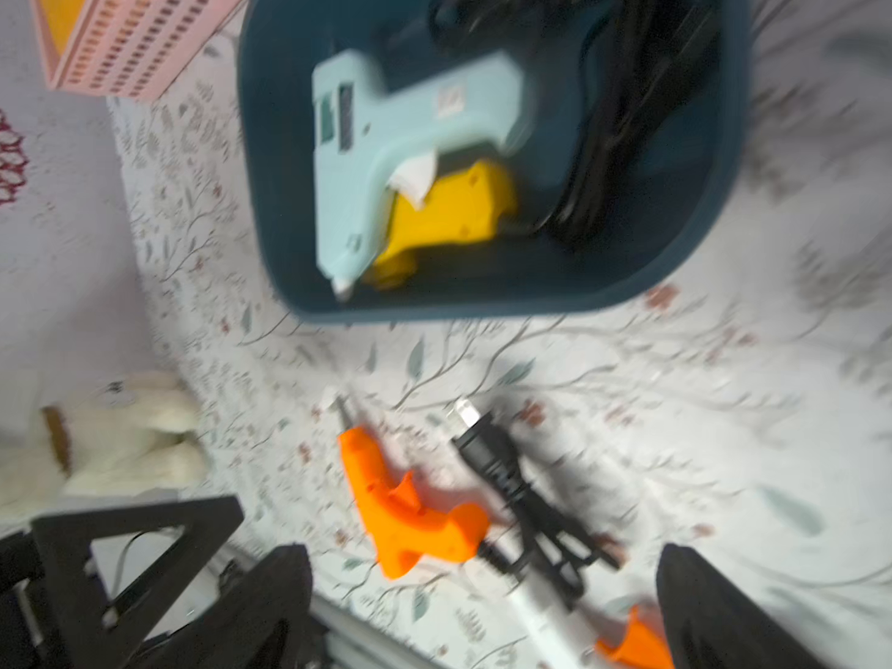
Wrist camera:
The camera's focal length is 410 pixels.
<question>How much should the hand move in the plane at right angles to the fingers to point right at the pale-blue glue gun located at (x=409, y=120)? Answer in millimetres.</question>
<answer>35 mm to the left, then 87 mm up</answer>
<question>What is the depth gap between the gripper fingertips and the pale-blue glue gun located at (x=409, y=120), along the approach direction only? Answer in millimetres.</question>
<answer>about 145 mm</answer>
